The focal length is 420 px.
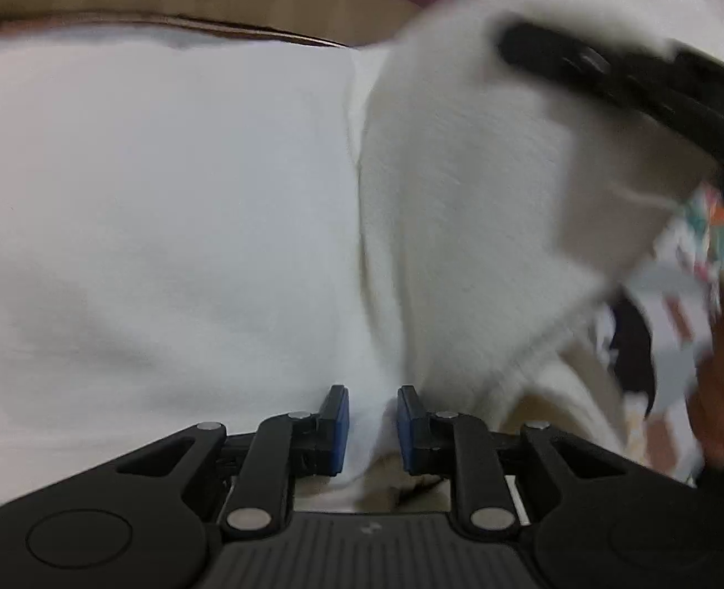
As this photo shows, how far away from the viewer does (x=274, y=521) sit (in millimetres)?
60

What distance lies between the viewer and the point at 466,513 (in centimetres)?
6.1

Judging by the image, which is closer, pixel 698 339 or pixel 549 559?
pixel 549 559

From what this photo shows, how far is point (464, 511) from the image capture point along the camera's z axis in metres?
0.062

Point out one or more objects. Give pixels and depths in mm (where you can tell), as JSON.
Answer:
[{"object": "white garment", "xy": [142, 210]}, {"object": "colourful patterned sheet", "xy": [685, 291], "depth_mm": 526}]

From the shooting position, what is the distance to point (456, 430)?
0.096 meters

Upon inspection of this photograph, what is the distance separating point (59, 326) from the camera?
139 millimetres

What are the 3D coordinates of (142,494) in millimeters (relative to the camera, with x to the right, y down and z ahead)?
(-39, 35, 61)

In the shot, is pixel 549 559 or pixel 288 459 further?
pixel 288 459

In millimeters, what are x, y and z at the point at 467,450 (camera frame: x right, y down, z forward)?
(23, 34, 85)

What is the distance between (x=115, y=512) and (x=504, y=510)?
0.067 meters

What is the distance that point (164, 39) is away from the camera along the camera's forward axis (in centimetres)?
29.8

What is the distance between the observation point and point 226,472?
0.084 metres

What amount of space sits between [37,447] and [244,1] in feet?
1.366

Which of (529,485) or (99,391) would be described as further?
(99,391)

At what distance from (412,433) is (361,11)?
1.431 ft

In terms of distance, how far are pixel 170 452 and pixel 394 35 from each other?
1.548 ft

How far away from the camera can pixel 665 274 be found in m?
0.512
